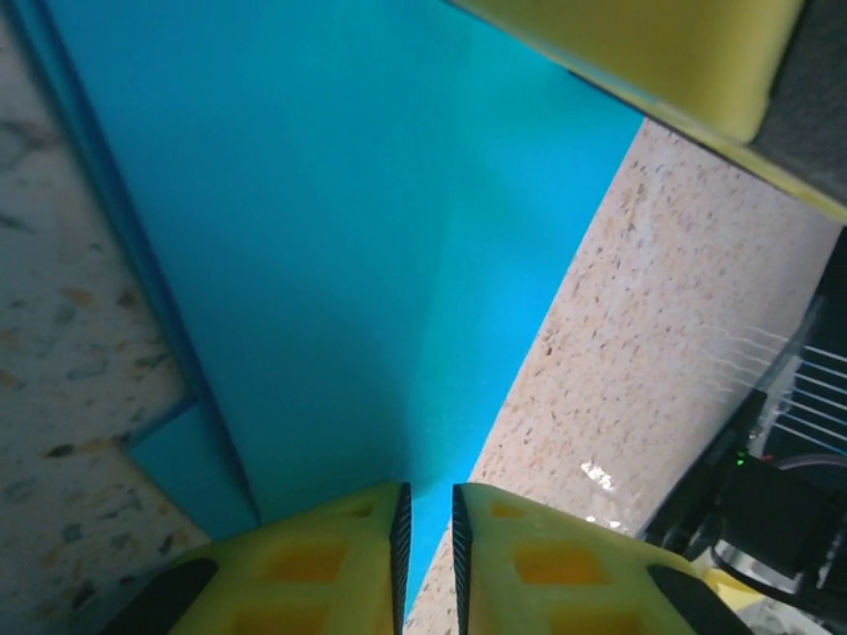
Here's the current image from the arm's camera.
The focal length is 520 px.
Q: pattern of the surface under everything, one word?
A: Speckled
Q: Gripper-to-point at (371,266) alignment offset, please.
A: 0.8 cm to the left; 4.7 cm up
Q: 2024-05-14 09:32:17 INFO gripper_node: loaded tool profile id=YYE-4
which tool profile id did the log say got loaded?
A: The log says tool profile YYE-4 was loaded.
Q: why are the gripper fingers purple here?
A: They aren't purple, they're yellow with dark tips.
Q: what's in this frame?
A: A wrist-camera view of yellow gripper fingers over a large flat blue object on a speckled surface, with a yellow and grey item at the top right and dark equipment at the right edge.
